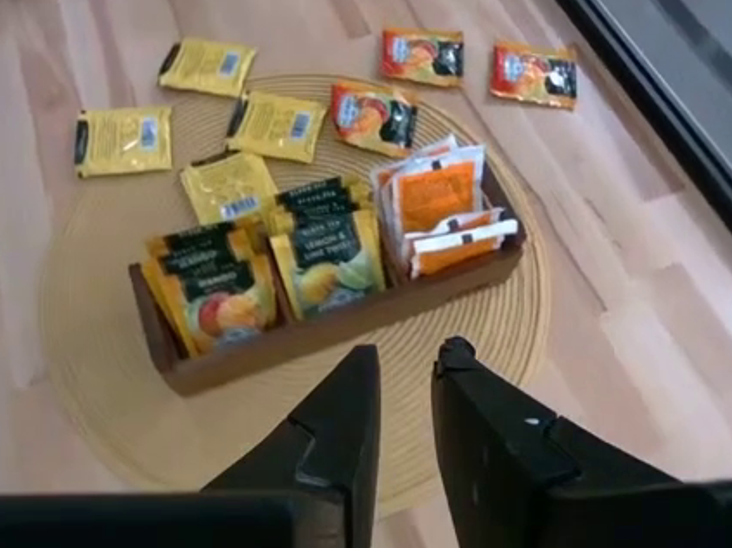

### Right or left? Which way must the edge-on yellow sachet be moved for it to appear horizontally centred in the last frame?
right

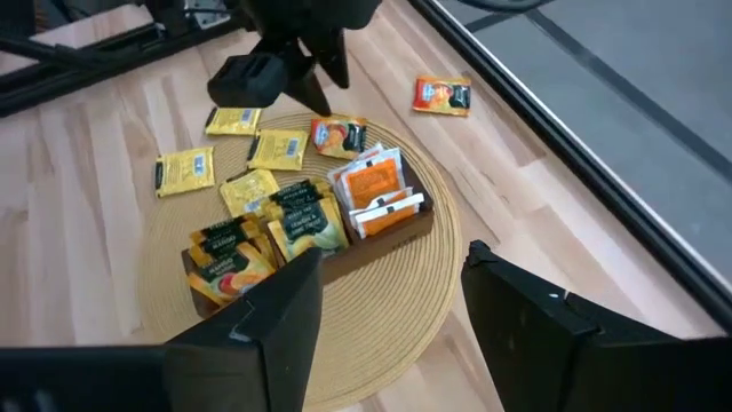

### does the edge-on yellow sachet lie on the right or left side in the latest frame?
left

